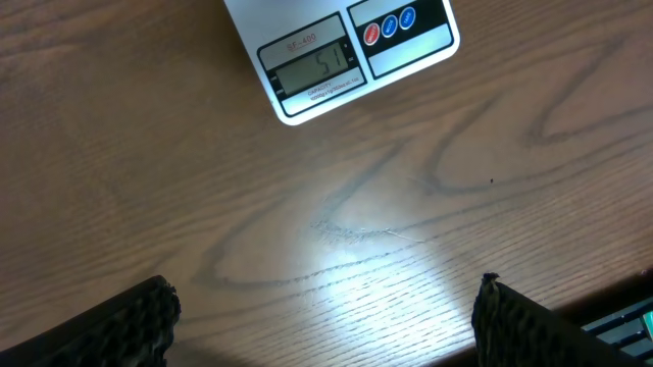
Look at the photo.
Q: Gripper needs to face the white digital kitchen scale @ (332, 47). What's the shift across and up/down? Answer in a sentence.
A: That's 0.3 cm to the right and 5.5 cm up.
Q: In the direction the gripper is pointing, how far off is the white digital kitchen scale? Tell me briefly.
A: Something like 19.5 cm.
